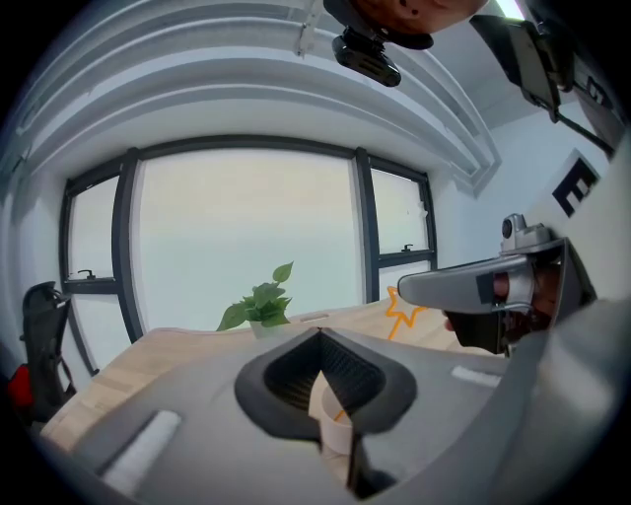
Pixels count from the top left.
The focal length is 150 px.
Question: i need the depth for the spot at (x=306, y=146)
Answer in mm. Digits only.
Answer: 868

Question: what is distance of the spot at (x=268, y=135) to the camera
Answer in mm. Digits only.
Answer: 774

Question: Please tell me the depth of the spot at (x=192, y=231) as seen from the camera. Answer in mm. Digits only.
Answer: 692

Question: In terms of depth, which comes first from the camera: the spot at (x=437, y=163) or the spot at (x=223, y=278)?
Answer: spot at (x=223, y=278)

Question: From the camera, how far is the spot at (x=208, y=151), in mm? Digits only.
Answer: 699

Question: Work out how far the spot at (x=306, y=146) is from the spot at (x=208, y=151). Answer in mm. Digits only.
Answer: 631

